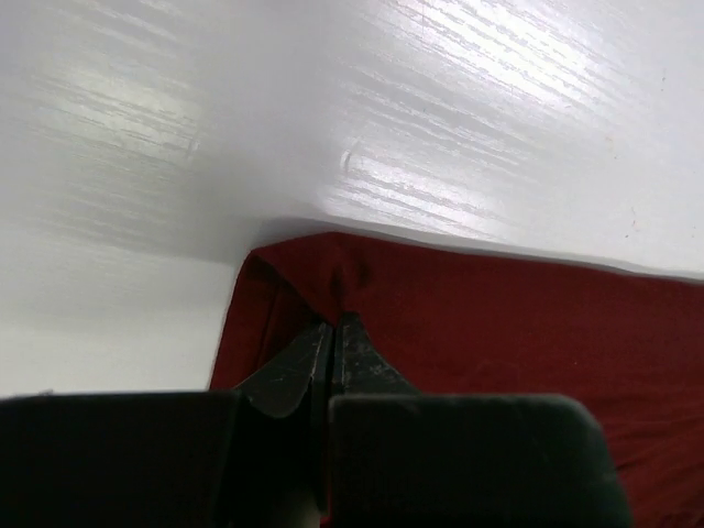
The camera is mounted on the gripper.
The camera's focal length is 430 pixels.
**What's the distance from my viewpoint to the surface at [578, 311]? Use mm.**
195

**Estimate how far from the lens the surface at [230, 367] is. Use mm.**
172

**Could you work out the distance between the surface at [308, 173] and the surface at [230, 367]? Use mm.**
87

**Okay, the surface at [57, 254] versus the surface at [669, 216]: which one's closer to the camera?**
surface at [57, 254]

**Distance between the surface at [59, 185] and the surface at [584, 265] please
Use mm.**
193

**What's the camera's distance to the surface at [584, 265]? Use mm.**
183

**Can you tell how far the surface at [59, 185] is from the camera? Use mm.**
119

